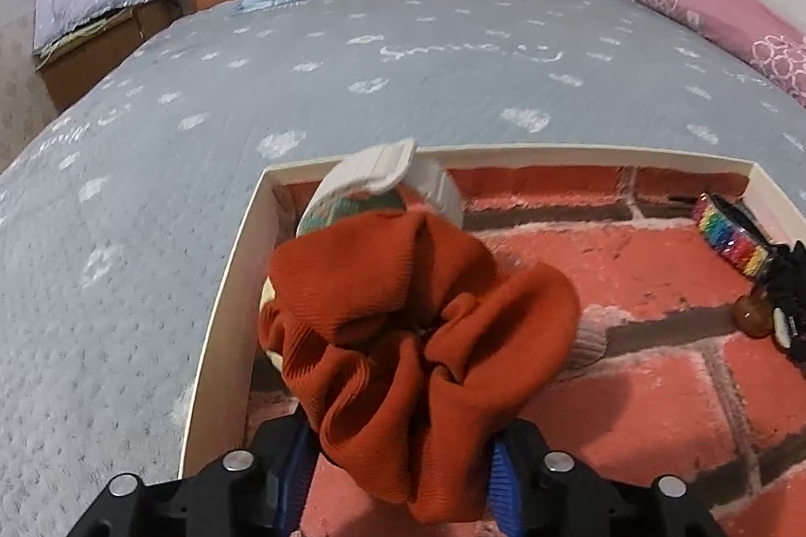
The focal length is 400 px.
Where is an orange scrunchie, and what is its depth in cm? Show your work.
Pixel: (415, 343)
Edges: (295, 234), (509, 422)
Size in the image = √((509 - 295)² + (422 - 234)²) = 285 px
True size ≈ 7.0 cm
Distance = focal length × true size / size in the image = 400 × 7.0 / 285 = 9.8 cm
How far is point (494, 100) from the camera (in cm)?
30.5
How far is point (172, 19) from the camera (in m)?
1.180
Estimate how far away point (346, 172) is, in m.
0.128
